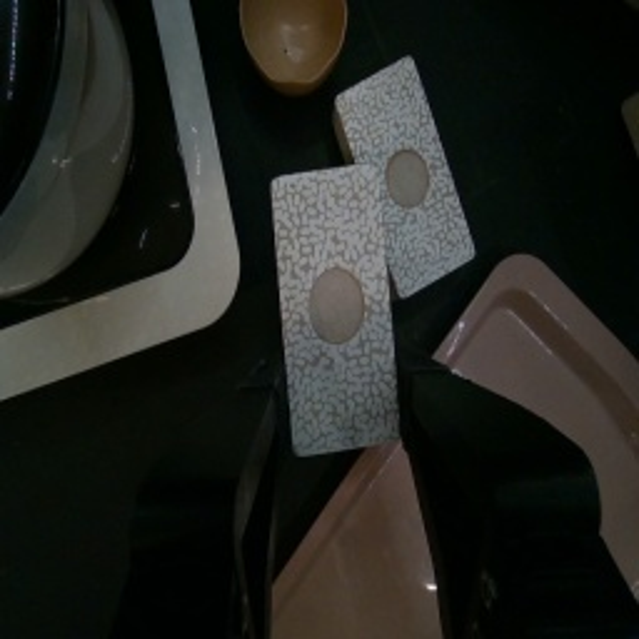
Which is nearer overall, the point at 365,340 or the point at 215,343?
the point at 365,340

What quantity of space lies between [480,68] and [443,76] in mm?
19

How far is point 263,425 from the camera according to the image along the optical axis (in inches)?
3.69

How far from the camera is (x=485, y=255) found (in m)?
0.18

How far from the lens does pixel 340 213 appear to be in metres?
0.12

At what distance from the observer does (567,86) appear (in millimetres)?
187

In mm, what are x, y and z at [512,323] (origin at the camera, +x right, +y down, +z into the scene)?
(90, 2, 183)

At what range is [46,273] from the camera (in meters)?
0.13

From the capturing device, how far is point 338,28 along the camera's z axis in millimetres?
160

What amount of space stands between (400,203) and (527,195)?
2.74 inches

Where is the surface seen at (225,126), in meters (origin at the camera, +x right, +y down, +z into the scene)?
(-0.044, -0.066, 0.180)

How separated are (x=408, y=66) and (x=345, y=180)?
0.07 meters

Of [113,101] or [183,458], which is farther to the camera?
[113,101]

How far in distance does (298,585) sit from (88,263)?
0.14 meters

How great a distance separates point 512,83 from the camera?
0.19 metres

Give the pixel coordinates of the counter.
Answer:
(525, 151)

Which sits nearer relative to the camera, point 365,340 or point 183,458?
point 183,458

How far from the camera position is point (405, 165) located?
163mm
